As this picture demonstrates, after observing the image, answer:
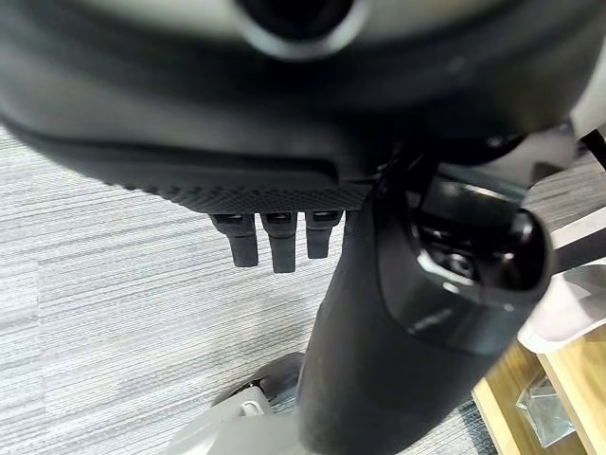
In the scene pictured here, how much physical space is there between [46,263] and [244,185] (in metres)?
0.657

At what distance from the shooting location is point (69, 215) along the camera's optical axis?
548mm

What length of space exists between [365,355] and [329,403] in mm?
29

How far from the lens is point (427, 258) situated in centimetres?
6.0

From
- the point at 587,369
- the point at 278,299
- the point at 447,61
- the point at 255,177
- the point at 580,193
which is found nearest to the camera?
the point at 447,61

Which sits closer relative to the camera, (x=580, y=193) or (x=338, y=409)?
(x=338, y=409)

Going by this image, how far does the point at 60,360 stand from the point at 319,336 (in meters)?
0.629

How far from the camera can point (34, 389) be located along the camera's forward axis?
1.579ft

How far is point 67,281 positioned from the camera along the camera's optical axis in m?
0.524

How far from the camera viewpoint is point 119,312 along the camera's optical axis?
0.527 meters

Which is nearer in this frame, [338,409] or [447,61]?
[447,61]

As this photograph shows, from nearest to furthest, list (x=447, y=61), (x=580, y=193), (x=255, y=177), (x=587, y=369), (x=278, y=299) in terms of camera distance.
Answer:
(x=447, y=61)
(x=255, y=177)
(x=587, y=369)
(x=278, y=299)
(x=580, y=193)

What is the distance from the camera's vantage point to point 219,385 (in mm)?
531

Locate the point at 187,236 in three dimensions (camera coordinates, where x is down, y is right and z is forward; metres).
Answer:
(-0.005, -0.257, 0.574)

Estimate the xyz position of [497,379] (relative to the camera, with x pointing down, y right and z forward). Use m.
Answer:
(0.255, 0.328, 0.522)

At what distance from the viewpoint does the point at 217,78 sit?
0.162ft

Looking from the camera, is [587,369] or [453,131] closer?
[453,131]

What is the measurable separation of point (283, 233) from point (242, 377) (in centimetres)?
48.8

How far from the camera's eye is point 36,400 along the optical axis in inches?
18.83

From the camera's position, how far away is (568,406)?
333 mm

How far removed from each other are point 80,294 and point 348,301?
633 mm

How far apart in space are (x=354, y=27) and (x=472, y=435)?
746 mm

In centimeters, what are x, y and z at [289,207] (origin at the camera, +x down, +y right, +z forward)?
(-1.0, -0.9, 9.3)
